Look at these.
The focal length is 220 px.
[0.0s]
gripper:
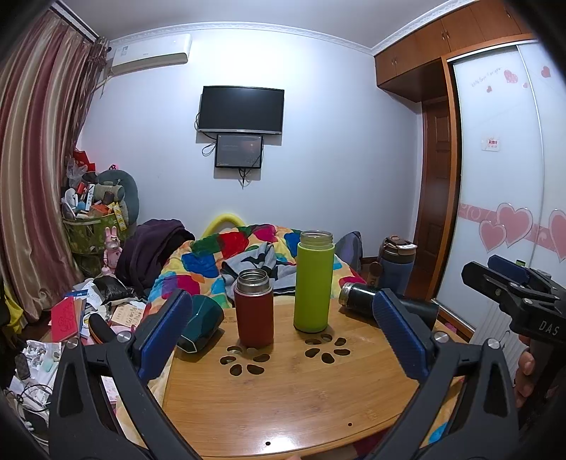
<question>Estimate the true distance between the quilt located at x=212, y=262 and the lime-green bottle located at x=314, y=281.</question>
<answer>2.1 ft.</answer>
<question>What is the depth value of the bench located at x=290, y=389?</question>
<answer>0.8 ft.</answer>
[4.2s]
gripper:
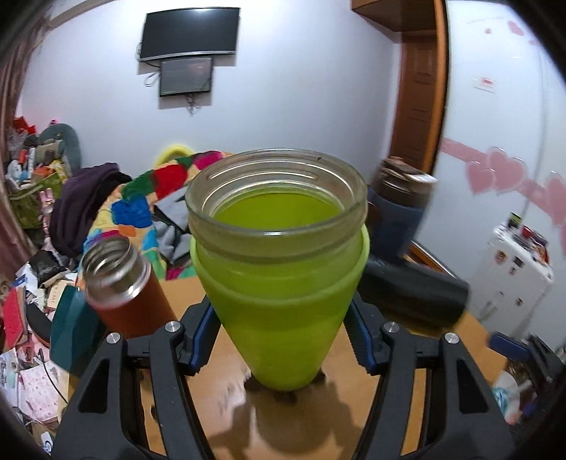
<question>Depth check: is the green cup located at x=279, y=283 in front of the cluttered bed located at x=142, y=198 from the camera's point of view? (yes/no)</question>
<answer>Yes.</answer>
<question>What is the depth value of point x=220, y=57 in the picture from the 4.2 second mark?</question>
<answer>4.0 ft.</answer>
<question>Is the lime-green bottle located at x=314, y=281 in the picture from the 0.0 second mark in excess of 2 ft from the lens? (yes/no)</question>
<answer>No.</answer>
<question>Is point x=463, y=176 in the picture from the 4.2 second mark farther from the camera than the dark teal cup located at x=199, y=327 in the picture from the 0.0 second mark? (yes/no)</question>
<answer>Yes.</answer>
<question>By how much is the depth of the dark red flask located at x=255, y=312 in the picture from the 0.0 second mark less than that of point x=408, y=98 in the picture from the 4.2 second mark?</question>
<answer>4.6 ft.</answer>
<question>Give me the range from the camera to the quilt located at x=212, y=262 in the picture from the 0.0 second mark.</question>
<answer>2.9 ft.</answer>
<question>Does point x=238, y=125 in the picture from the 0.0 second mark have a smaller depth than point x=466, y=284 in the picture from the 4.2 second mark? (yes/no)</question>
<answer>No.</answer>
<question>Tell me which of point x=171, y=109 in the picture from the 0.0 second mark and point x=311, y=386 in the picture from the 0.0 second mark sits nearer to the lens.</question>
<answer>Point x=311, y=386 in the picture from the 0.0 second mark.</answer>
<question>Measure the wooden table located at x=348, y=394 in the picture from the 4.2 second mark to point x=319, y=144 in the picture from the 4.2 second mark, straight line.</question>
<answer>6.7 ft.</answer>
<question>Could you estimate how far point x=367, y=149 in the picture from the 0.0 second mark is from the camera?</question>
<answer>6.7 ft.</answer>
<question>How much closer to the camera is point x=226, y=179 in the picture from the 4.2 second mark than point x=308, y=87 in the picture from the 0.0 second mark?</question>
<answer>5.5 ft.</answer>
